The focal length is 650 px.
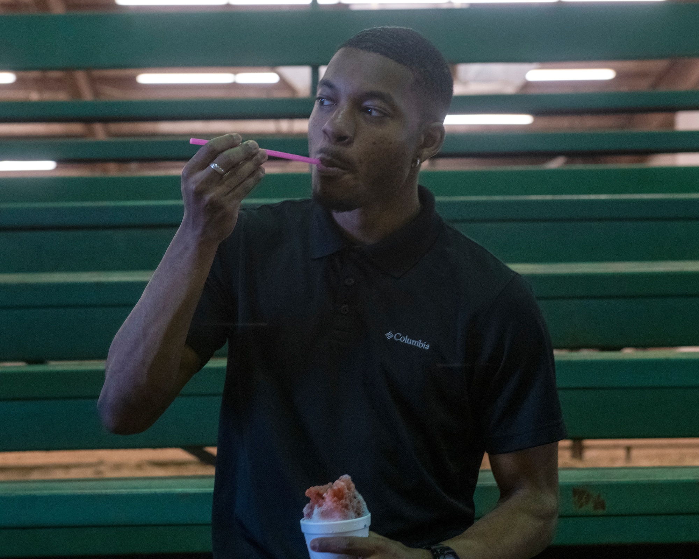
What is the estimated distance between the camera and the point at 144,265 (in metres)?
2.05

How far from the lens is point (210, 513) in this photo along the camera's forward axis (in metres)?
1.75

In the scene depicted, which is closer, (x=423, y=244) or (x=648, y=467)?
(x=423, y=244)

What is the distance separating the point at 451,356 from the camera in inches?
42.3

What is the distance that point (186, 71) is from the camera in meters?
5.31

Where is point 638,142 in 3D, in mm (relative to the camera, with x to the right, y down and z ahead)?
(983, -467, 2197)

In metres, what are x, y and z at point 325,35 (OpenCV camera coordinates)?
(-0.08, -0.82, 2.16)

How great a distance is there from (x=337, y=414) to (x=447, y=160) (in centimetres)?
989

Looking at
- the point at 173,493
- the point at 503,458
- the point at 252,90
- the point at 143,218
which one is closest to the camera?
the point at 503,458

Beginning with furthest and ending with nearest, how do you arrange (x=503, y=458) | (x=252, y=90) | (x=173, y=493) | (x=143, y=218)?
(x=252, y=90)
(x=143, y=218)
(x=173, y=493)
(x=503, y=458)

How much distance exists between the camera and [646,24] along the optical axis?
7.15 feet

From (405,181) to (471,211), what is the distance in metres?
0.88

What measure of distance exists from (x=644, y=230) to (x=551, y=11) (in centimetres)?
80

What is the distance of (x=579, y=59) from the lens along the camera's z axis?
2215mm

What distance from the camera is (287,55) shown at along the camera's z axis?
85.5 inches

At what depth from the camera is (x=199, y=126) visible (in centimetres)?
899

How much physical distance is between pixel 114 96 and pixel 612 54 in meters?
7.37

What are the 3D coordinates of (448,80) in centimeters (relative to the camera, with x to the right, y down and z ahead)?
(20, -40, 129)

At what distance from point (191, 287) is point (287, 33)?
1497 mm

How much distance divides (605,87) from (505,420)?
26.7 feet

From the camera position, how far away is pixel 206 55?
219cm

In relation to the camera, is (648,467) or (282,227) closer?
(282,227)

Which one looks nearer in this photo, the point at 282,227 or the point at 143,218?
the point at 282,227
